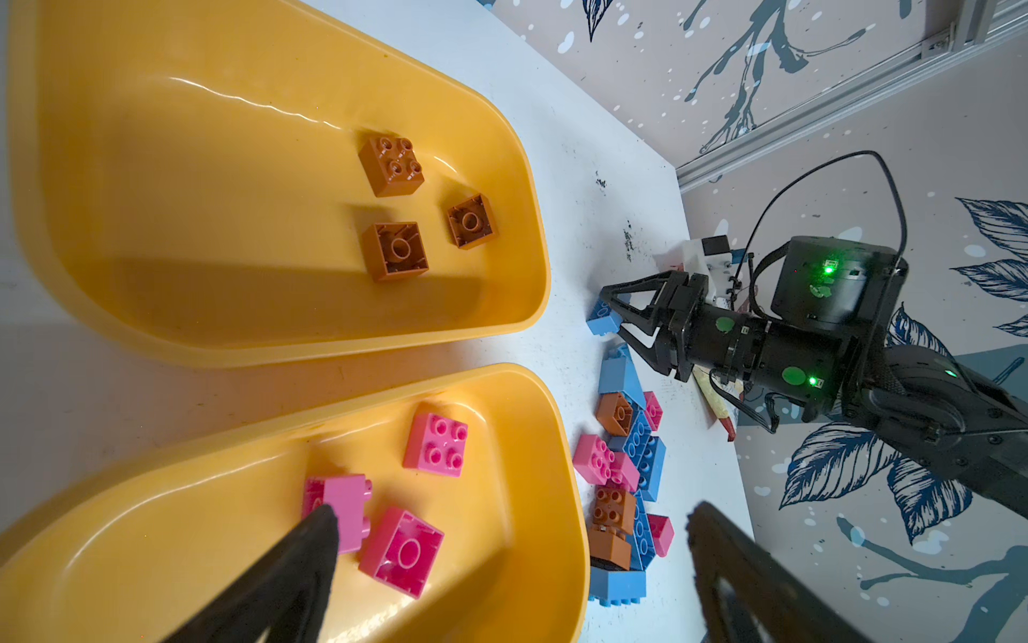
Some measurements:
<question>What's the distance to the small brown lego at (391, 164) from the camera position?
Options: 3 inches | 2 inches | 9 inches | 6 inches</question>
<answer>9 inches</answer>
<question>Does the small brown lego at (391, 164) fit in 0.8 inches of space side to side?
Options: Yes | No</question>
<answer>No</answer>
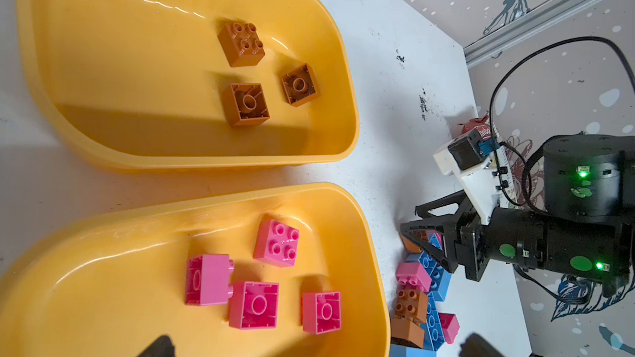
<question>What's the distance to the small brown lego at (241, 43) from the camera position?
Options: 11 inches | 7 inches</question>
<answer>11 inches</answer>
<question>Does the pink lego at (320, 303) fit in 0.7 inches of space side to side?
Options: Yes | No</question>
<answer>No</answer>
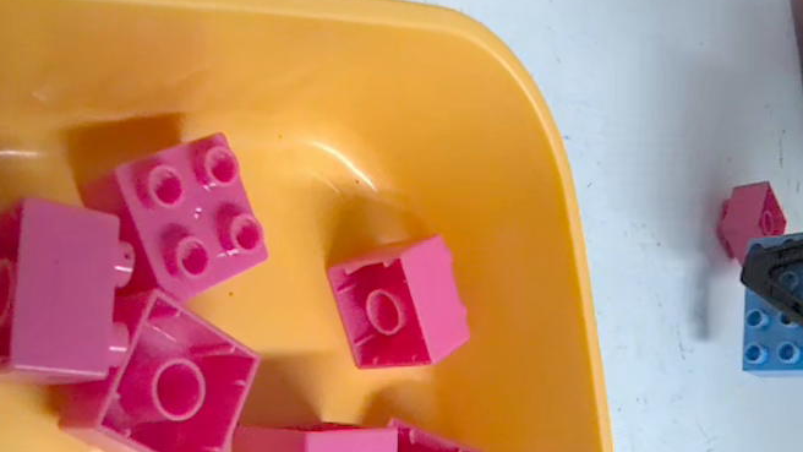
<question>What's the distance to the pink lego at (399, 297) from the camera position?
Options: 34 inches | 9 inches | 18 inches</question>
<answer>9 inches</answer>
